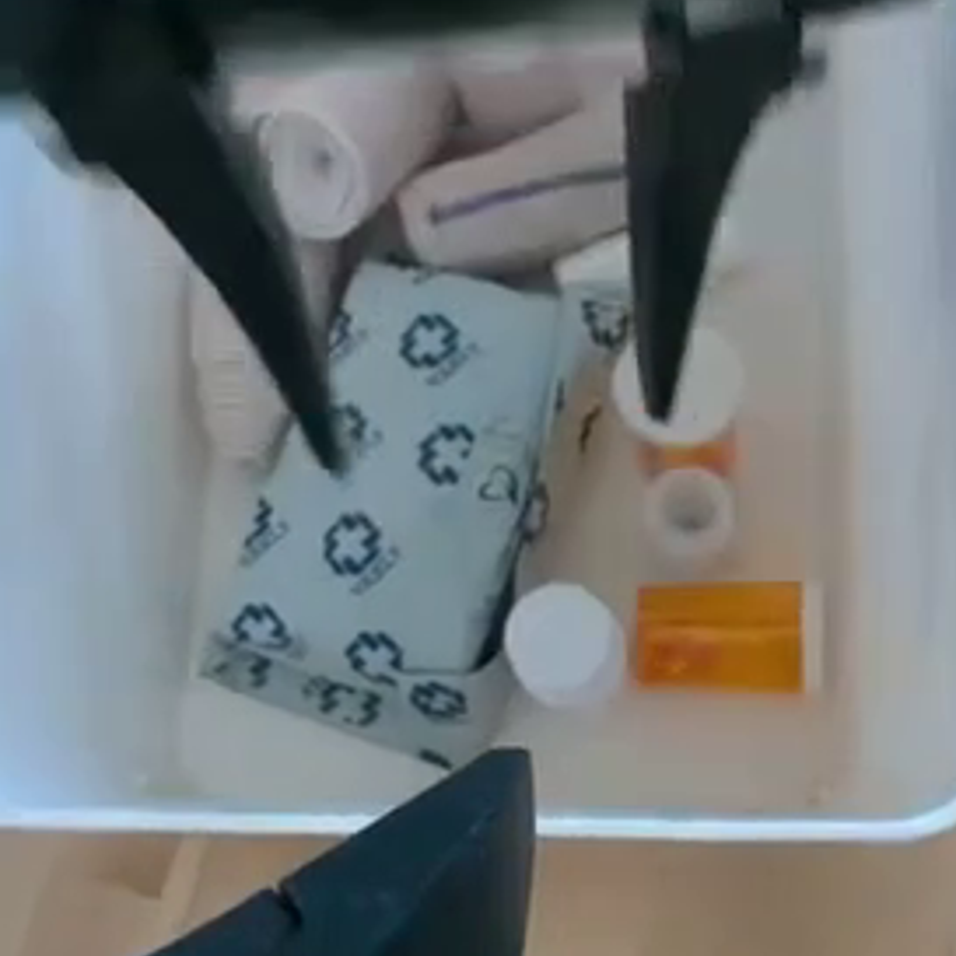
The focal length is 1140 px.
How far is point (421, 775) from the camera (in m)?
0.439
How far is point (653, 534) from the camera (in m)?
0.464
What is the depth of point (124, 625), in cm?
42.9
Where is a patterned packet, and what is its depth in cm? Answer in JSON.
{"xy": [376, 530], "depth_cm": 43.2}
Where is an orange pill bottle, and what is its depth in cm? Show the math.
Location: (716, 642)
Endpoints: (717, 583), (717, 691)
Size in the image = 691 − 583 = 108 px
True size ≈ 4.1 cm
Depth = focal length × true size ÷ size in the image = 1140 × 4.1 ÷ 108 = 43.3 cm
